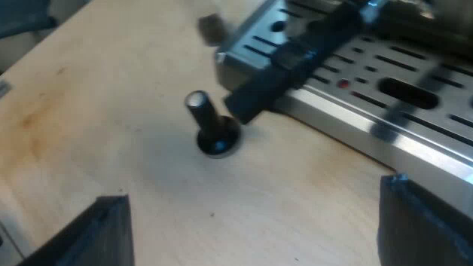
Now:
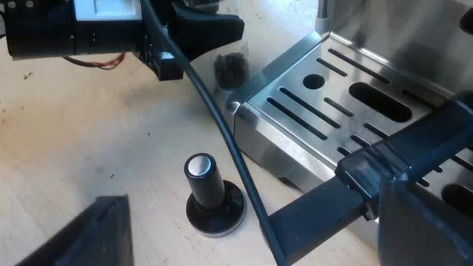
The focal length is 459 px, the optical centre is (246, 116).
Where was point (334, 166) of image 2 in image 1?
hidden
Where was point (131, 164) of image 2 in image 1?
[150, 120]
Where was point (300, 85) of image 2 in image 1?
[268, 31]
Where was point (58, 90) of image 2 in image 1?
[86, 78]
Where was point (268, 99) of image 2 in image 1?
[244, 46]
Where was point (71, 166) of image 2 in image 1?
[105, 131]
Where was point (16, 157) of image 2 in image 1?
[62, 132]
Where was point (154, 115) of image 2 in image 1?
[163, 82]
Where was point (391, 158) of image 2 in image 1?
[304, 45]
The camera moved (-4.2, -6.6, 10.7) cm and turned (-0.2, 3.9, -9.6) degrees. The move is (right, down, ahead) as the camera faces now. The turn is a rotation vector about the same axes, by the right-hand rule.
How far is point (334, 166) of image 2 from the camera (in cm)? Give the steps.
Match in image 1: hidden, so can't triangulate
Estimated depth ~ 34.6 cm
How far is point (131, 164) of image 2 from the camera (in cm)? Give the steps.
Match in image 1: (150, 120)
Lens distortion: small
Corrected for the turn = (150, 120) rotated by (0.2, -3.9, 9.6) degrees = (118, 99)
Parallax in y = 99 - 164 = -65 px
Pixels from centre = 99 - 116 = -17 px
Depth = (focal length * move down - pixels from centre * move ahead) / parallax = (459 * (-6.6) - (-17) * 10.7) / (-65) = (-3029.4 - (-181.9)) / (-65) = -2847.5 / (-65) = 43.8 cm
